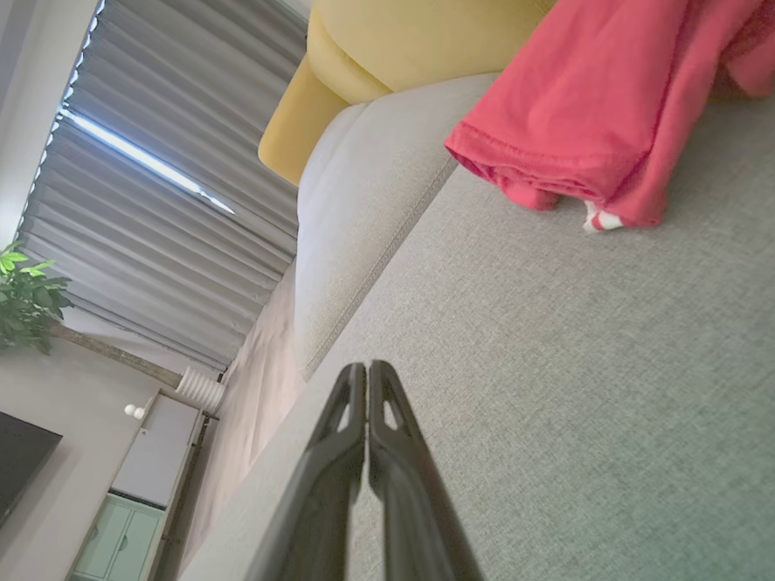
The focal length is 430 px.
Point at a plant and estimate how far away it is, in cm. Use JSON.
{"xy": [10, 303], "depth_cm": 282.8}
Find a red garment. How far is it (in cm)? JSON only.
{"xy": [574, 130], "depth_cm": 19.0}
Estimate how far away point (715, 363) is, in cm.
13.3
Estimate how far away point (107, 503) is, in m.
2.19
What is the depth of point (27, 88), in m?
2.99
